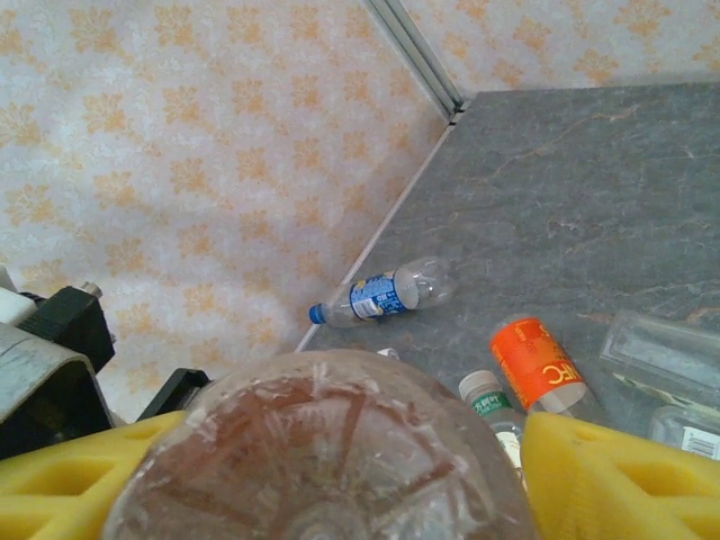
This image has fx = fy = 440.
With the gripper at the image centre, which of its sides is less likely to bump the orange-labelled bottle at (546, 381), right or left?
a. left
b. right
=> a.
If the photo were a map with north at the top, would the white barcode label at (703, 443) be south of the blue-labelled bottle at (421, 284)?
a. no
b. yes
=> b.
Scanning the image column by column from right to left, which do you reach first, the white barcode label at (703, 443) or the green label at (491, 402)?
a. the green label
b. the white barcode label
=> b.
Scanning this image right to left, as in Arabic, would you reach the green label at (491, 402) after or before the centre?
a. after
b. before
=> b.
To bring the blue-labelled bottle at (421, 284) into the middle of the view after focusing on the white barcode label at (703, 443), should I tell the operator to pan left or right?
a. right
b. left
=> b.
